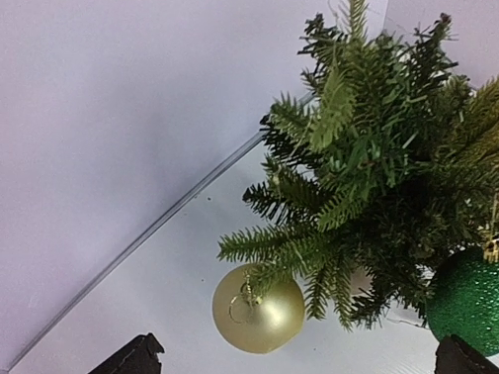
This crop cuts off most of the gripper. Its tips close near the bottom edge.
What is the remaining forward travel for the fingers to reach the sparkly green ball seen at (481, 302)? Answer in a sentence.
Answer: Along the gripper's pointing direction, the sparkly green ball seen at (481, 302) lies ahead of the fingertips by 63 mm.
how much left or right till im lined up with the sparkly green ball seen at (481, 302)
Answer in a sentence.
Answer: Lining my fingers up with the sparkly green ball seen at (481, 302) takes a sideways move of 106 mm right.
Is the gold bauble seen at (257, 325) less than 39 mm away from the gripper tips or not? Reply YES or NO.
Answer: NO
